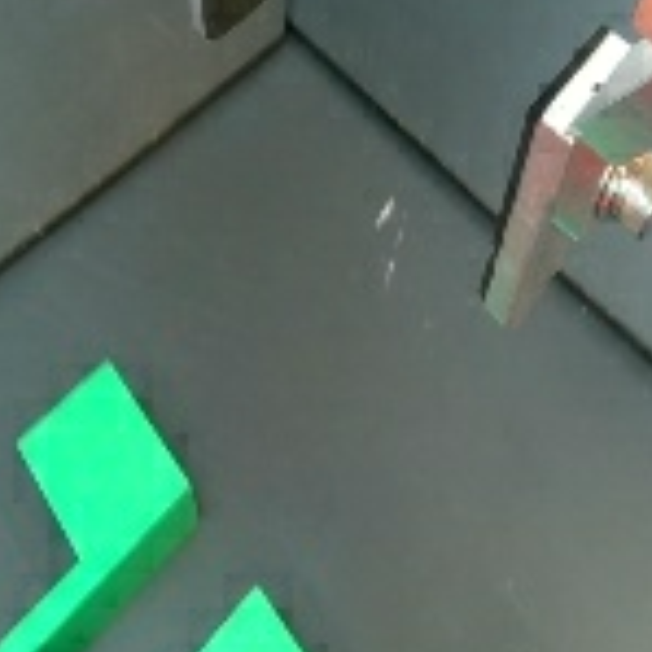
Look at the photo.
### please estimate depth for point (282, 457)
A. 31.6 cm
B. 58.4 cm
A.

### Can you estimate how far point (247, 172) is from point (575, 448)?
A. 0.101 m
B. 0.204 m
B.

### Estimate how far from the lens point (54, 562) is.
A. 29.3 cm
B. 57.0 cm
A.

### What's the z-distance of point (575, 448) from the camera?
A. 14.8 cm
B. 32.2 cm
B.

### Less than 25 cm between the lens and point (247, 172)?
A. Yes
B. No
B.

